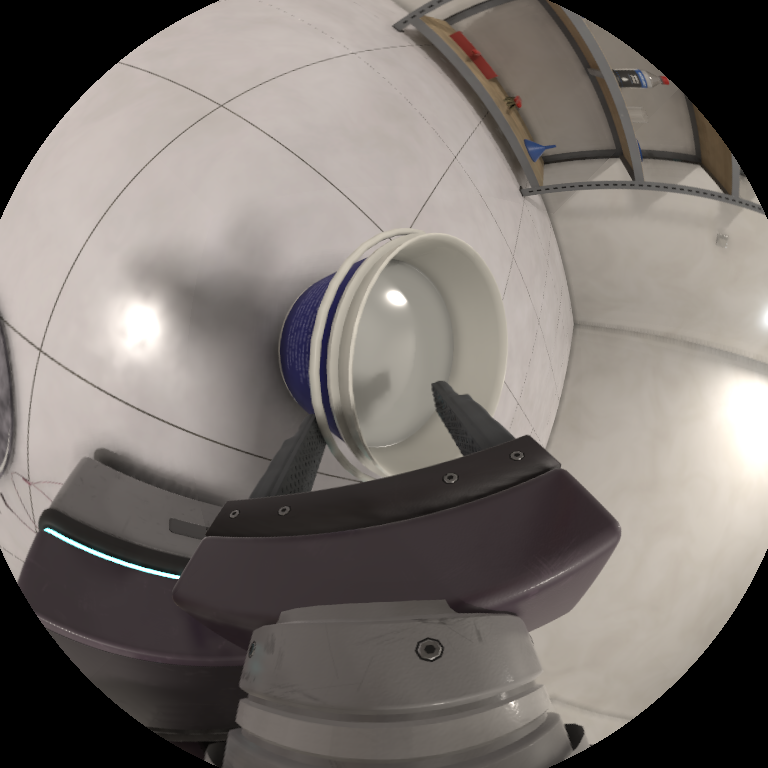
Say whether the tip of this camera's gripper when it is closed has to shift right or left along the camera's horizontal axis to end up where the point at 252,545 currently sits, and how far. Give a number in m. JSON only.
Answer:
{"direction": "left", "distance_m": 0.031}

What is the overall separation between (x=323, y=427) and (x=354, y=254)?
0.126m

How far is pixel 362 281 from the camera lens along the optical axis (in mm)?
169

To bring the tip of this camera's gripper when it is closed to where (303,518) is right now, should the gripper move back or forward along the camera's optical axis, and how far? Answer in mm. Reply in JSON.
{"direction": "back", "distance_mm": 123}

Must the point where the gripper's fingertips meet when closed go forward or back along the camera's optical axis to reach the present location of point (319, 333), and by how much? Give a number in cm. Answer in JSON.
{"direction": "back", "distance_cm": 2.8}

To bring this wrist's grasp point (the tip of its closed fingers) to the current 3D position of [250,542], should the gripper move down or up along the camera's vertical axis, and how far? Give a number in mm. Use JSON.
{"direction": "down", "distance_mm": 22}

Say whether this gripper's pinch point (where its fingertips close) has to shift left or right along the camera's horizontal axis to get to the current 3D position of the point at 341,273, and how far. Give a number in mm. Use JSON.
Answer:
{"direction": "left", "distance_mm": 25}

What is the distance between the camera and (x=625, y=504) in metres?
1.002

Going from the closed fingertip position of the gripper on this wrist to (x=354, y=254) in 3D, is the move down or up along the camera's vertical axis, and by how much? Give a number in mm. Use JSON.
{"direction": "up", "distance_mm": 115}

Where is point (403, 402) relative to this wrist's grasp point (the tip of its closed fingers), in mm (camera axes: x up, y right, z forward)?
(-2, 30, 136)

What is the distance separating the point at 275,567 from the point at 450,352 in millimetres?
360

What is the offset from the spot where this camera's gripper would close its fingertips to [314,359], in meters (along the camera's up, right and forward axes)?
(0.037, -0.040, -0.027)

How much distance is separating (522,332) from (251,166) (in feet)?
3.087

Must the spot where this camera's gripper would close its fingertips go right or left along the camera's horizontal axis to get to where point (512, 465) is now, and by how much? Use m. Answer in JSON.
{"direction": "right", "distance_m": 0.040}

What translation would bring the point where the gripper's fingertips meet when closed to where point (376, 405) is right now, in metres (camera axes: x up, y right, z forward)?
(-0.004, -0.004, 0.107)

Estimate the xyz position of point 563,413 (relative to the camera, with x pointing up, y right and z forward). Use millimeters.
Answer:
(-231, 1406, 1616)

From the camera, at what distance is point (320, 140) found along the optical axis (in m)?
0.256

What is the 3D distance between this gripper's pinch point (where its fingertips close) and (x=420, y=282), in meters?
0.200

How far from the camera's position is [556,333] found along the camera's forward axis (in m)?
1.271

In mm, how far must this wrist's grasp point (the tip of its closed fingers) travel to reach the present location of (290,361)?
132
